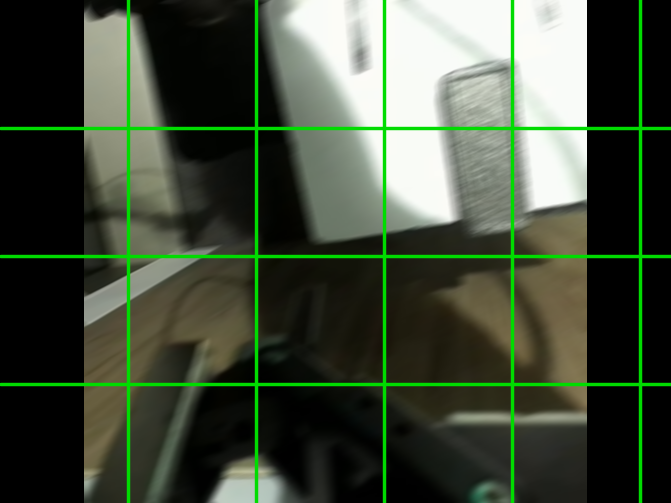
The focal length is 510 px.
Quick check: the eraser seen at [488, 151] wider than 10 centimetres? Nope
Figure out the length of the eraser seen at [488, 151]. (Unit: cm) ~13.2 centimetres
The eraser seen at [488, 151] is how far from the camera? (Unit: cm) ~40.7 centimetres
